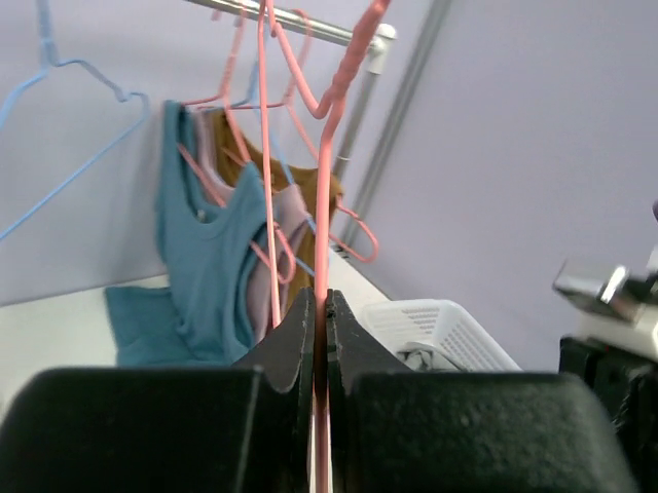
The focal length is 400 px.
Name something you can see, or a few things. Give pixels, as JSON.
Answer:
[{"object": "pink hanger", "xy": [325, 185]}]

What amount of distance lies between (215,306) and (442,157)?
62.6 cm

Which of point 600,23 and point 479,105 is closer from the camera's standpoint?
point 600,23

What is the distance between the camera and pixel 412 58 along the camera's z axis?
2.973 feet

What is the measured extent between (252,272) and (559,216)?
0.612 m

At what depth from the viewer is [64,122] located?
1.767ft

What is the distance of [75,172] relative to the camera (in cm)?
58.5

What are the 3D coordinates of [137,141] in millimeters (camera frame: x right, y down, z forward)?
(-300, -169, 617)

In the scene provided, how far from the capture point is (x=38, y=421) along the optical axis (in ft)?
0.103

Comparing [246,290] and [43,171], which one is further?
[43,171]

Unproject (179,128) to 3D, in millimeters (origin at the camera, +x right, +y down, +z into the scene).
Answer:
(-210, -169, 555)

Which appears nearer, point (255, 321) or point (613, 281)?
point (613, 281)

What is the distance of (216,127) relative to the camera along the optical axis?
59.2cm

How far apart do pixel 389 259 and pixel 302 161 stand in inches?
14.22

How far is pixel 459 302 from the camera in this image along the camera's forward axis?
0.939 meters

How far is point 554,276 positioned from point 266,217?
63.9 centimetres

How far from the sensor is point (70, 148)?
562 millimetres

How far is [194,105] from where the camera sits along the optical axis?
0.642m
